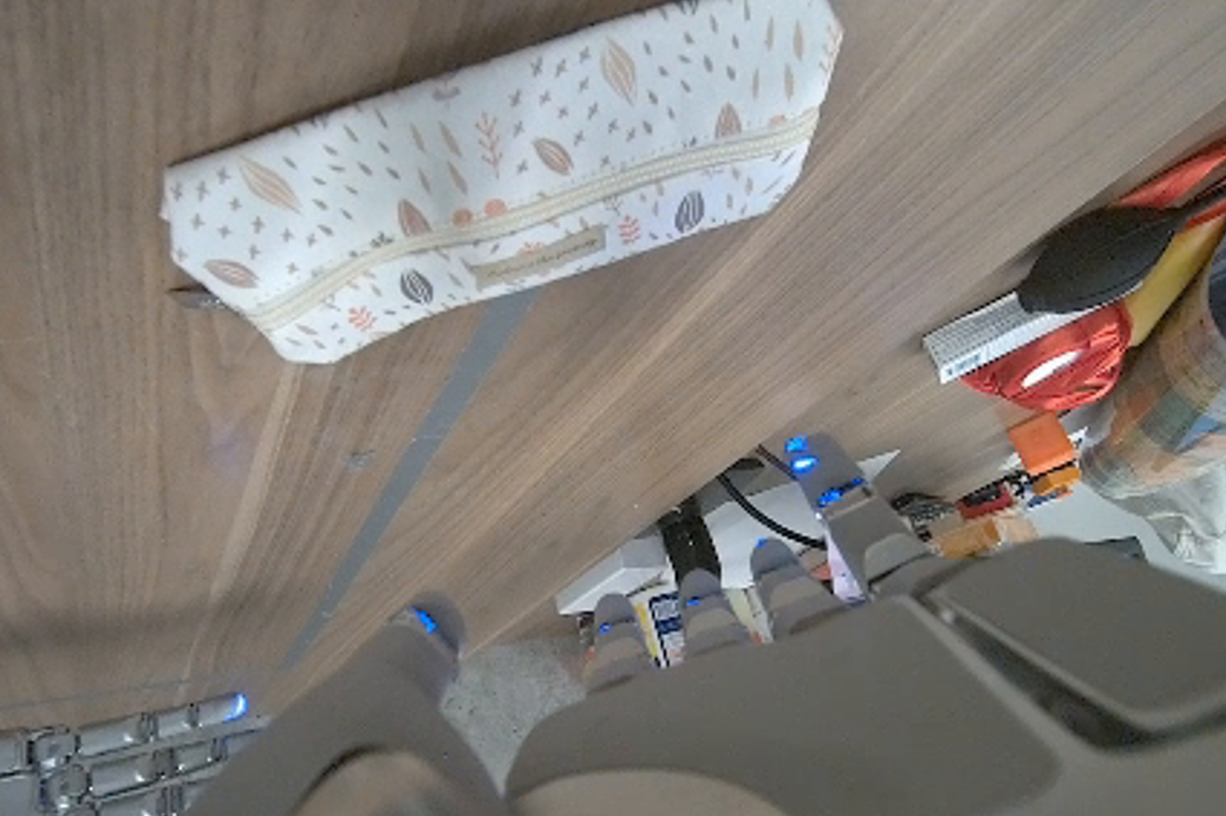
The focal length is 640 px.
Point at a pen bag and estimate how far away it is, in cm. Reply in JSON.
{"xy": [503, 183], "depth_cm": 19.9}
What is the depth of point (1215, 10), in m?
0.243
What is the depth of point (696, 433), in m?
0.452
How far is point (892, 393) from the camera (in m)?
0.597
